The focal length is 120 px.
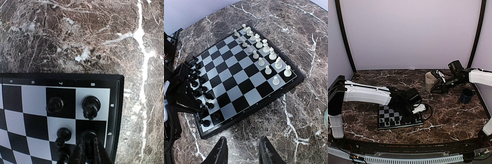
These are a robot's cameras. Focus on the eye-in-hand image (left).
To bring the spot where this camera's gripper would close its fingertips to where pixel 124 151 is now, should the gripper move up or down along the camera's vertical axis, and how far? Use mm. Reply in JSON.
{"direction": "down", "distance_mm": 37}

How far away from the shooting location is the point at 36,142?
124mm

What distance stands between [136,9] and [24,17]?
14.8 cm

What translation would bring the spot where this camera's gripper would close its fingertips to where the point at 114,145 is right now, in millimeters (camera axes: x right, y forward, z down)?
(29, 21, 16)

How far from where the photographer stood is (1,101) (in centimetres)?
12.6

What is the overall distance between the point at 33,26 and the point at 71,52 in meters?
0.064

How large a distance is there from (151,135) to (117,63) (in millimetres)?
103

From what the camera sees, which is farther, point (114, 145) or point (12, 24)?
point (12, 24)

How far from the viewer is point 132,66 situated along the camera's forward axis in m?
0.121

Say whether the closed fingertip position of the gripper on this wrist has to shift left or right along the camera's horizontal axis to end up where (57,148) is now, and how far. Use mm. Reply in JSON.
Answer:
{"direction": "left", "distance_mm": 35}

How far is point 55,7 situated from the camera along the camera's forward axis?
0.127 meters

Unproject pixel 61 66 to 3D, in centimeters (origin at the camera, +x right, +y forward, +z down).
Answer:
(-2.3, 13.0, -1.7)

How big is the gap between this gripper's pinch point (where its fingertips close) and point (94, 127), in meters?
0.024

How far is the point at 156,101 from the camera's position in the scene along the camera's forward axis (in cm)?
12.0

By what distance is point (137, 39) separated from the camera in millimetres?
118

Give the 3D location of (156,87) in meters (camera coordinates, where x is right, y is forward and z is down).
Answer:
(0.087, 0.119, 0.007)

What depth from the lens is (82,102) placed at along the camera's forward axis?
11.2 cm

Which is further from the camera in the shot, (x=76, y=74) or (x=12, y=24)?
(x=12, y=24)

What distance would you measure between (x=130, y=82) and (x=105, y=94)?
0.036 m

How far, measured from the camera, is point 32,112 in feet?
0.398

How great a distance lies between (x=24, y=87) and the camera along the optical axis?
12.1cm

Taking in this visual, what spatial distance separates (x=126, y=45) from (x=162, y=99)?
7.8cm

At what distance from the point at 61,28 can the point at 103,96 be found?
0.091 m

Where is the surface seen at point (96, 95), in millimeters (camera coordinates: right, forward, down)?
(14, 112, 13)

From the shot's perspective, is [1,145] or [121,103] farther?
[1,145]
